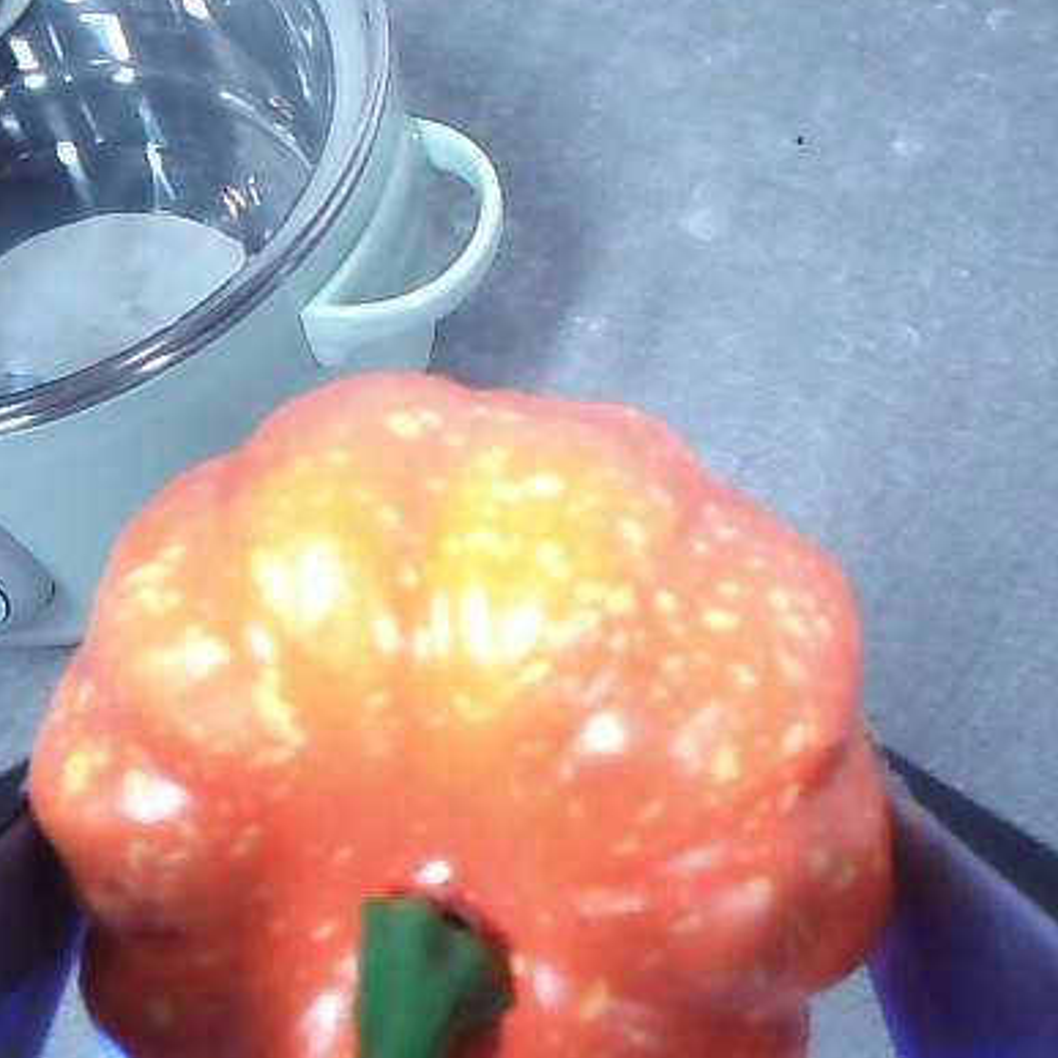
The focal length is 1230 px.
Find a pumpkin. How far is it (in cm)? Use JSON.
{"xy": [463, 783], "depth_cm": 8.7}
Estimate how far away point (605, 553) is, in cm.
8.9
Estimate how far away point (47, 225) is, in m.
0.470
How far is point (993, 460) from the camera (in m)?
0.427
